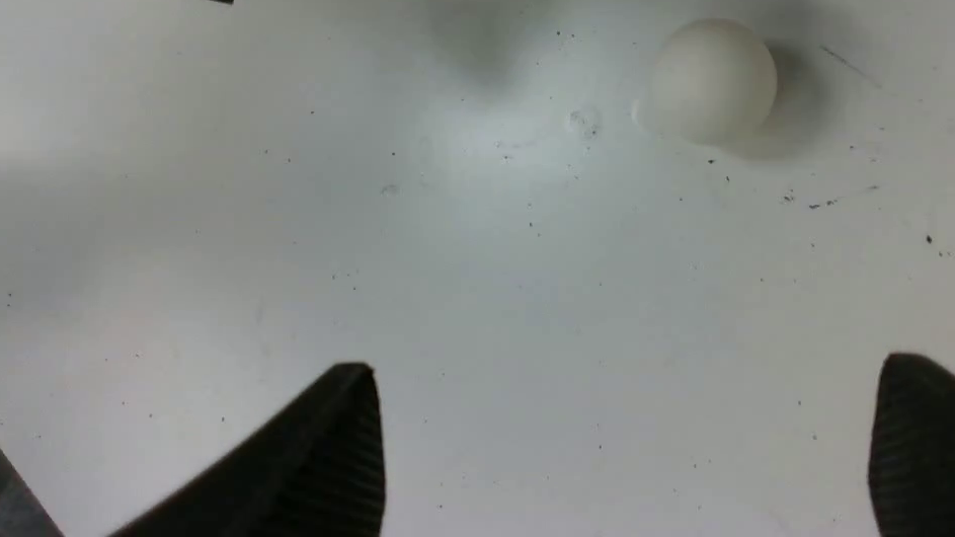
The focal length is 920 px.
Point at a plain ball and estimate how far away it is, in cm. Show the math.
Location: (711, 92)
Opposite edges: (696, 142), (734, 21)
Apparent span = sqrt((734 - 696)^2 + (142 - 21)^2) = 127 px
Physical span ≈ 4.5 cm
Distance = focal length * physical span / apparent span = 920 * 4.5 / 127 = 32.6 cm
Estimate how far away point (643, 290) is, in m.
0.33
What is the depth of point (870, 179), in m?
0.31
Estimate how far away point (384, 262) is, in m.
0.38
